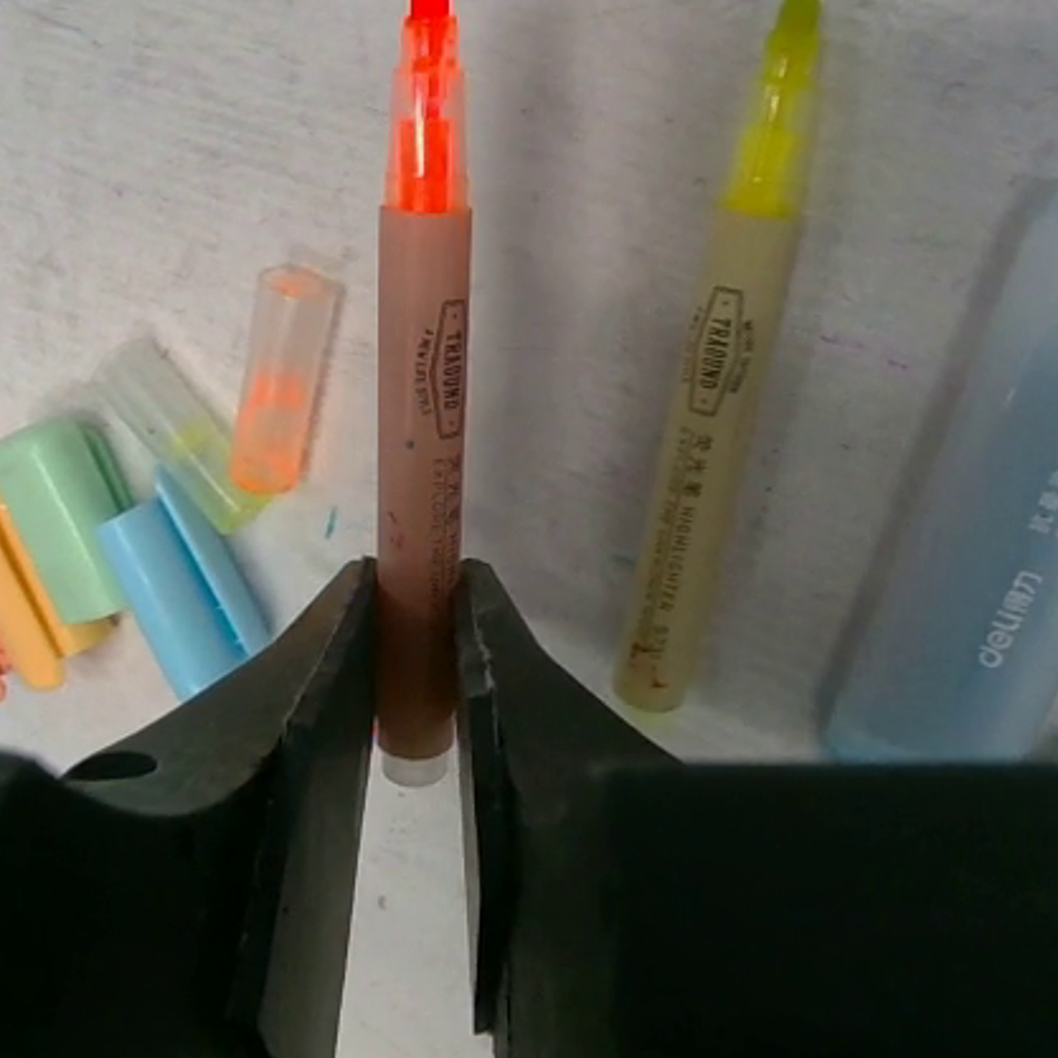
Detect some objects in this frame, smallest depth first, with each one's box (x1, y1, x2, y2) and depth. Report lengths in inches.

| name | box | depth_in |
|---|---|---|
| orange pen cap | [231, 264, 343, 495] | 6.4 |
| light blue marker cap | [96, 472, 271, 700] | 7.2 |

